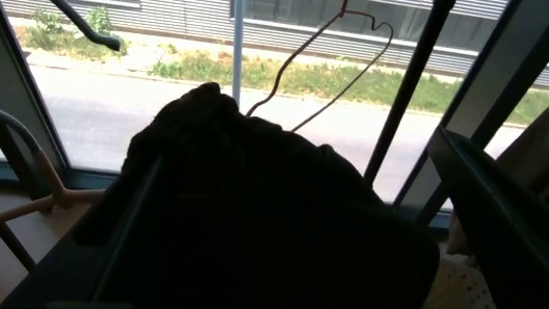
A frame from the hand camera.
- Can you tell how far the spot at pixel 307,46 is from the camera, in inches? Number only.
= 48.9
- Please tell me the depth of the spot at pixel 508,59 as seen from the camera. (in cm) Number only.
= 113.9
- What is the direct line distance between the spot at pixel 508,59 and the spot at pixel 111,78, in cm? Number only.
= 148.3
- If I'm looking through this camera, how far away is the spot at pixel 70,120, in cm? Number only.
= 149.0
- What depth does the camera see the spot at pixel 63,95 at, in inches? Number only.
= 55.6
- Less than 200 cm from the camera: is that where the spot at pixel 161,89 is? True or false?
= True
